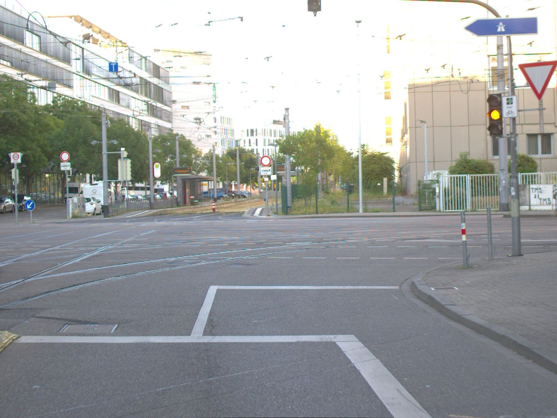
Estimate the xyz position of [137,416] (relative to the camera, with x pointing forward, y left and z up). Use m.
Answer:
(8.23, 0.97, -1.42)

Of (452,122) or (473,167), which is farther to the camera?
(452,122)

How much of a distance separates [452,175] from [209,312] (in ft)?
167

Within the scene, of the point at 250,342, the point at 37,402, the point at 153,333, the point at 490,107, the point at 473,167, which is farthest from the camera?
the point at 490,107

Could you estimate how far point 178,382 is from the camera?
9.76 metres

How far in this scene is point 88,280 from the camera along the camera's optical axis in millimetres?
20046

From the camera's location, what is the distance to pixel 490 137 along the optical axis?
79426mm

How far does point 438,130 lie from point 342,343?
68.6 m

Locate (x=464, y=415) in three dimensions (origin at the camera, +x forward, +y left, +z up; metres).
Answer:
(8.28, -1.30, -1.42)

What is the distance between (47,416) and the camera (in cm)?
827

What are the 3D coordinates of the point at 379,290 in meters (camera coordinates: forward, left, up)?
(18.13, -1.53, -1.23)

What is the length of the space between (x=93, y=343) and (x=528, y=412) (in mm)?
5137

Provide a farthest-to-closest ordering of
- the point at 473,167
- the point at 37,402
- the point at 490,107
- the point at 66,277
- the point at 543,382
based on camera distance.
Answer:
the point at 490,107
the point at 473,167
the point at 66,277
the point at 543,382
the point at 37,402

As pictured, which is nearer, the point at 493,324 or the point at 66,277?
the point at 493,324

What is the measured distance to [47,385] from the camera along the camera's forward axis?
31.6 feet

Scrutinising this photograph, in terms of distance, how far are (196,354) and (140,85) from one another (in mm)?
34074

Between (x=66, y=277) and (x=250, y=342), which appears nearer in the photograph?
(x=250, y=342)

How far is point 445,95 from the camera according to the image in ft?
261

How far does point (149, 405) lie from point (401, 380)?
7.19 feet

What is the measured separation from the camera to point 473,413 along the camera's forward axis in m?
8.29

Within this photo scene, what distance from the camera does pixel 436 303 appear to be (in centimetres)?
1600

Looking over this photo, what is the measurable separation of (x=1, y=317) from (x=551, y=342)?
684cm

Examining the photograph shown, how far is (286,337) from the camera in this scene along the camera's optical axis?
41.7ft
